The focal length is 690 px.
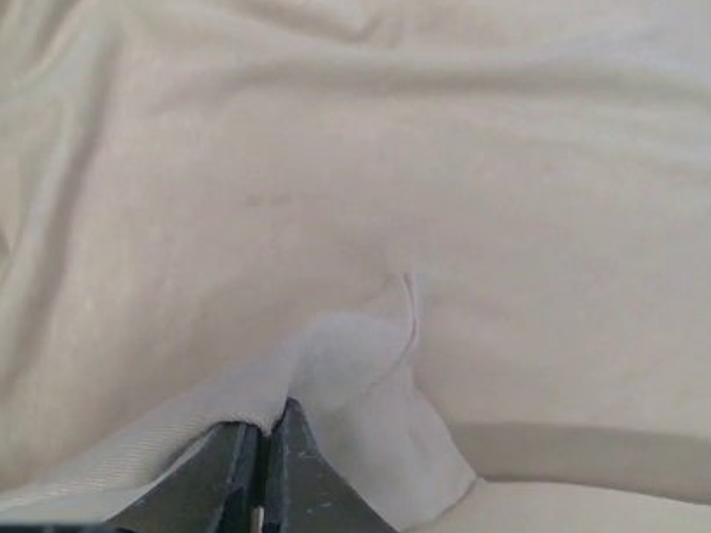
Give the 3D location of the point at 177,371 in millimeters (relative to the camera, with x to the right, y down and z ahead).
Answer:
(-78, 46, 291)

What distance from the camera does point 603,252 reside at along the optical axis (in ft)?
1.218

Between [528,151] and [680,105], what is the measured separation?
0.334 feet

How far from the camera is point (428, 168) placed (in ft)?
1.128

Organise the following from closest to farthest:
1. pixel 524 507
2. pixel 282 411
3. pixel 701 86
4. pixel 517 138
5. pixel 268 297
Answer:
1. pixel 282 411
2. pixel 268 297
3. pixel 524 507
4. pixel 517 138
5. pixel 701 86

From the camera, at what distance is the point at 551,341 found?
0.354m

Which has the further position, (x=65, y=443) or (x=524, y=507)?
(x=524, y=507)

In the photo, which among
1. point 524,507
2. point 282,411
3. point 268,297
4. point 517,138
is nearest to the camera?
point 282,411

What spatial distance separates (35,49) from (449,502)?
27.4cm

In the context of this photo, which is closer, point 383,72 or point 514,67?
point 383,72

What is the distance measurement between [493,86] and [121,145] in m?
0.187

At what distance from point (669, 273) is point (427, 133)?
0.512 ft

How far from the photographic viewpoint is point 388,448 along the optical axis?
0.291 m

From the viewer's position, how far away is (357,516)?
81 mm

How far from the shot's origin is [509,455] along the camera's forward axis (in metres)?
0.338

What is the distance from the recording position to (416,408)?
31.0 centimetres

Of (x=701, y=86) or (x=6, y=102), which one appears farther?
(x=701, y=86)

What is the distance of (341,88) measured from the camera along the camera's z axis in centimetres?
33.4

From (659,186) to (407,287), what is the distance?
0.160m

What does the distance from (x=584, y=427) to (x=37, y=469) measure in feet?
0.865

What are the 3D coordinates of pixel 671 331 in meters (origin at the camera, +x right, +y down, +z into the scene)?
(0.170, 0.036, 0.380)

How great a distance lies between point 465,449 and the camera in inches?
13.02

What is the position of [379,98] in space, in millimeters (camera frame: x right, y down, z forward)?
(11, -80, 340)
